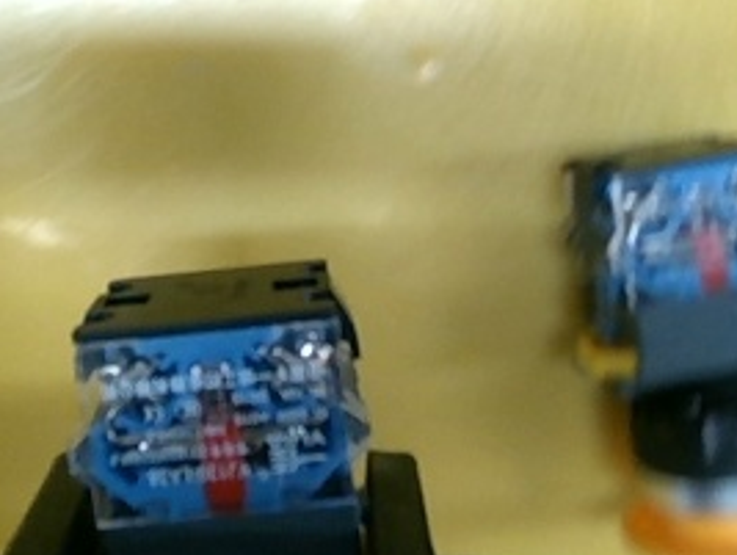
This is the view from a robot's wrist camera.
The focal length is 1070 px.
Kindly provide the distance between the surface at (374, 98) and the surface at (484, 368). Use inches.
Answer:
2.4 inches
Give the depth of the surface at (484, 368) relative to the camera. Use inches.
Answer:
8.8 inches
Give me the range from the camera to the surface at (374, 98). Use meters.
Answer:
0.207 meters
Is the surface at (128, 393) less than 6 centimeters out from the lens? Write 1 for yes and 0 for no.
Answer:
0
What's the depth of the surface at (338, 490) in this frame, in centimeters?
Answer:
14.0 centimeters
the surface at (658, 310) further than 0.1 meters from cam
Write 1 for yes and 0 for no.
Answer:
1
